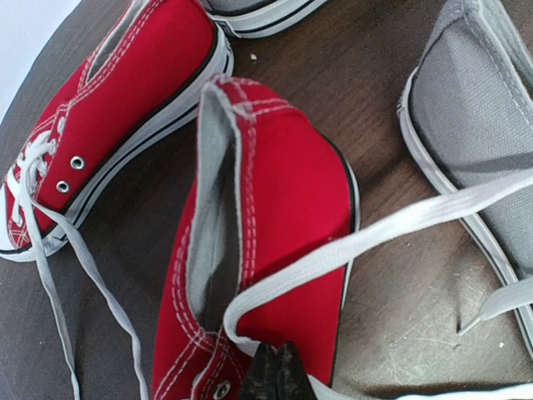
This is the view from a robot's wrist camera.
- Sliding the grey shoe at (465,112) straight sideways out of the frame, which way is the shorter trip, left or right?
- Right
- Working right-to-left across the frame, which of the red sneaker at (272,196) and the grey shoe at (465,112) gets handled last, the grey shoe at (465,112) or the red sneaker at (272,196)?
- The red sneaker
